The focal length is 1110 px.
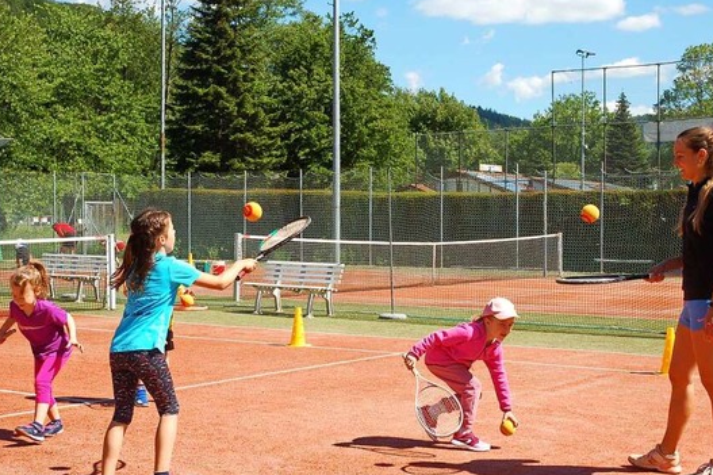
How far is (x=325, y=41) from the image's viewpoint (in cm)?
5529

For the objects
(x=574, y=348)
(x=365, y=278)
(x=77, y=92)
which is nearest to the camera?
(x=574, y=348)

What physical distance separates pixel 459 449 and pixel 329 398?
8.24ft

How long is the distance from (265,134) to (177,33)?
56.2 ft

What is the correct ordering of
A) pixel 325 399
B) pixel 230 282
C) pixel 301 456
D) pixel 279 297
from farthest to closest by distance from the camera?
1. pixel 279 297
2. pixel 325 399
3. pixel 301 456
4. pixel 230 282

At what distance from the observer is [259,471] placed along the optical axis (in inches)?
276

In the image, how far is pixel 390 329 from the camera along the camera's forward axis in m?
16.8

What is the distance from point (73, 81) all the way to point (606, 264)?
1232 inches

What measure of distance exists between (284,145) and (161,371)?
46943mm

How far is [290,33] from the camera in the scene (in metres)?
66.4

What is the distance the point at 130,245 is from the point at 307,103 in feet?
155

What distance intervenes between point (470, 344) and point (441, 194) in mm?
23616

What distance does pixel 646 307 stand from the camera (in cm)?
2169

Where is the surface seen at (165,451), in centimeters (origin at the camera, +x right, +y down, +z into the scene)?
(-105, 118, 613)

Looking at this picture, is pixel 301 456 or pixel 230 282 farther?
pixel 301 456

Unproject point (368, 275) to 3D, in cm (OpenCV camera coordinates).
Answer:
(32, 101, 2951)

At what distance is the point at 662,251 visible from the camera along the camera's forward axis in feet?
99.6

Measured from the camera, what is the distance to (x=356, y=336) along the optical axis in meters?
15.7

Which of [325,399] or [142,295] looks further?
[325,399]

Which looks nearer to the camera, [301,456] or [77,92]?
[301,456]

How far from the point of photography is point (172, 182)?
42546 millimetres

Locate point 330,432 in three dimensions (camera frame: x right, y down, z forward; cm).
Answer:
(-19, 147, 833)

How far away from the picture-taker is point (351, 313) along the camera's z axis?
19476mm
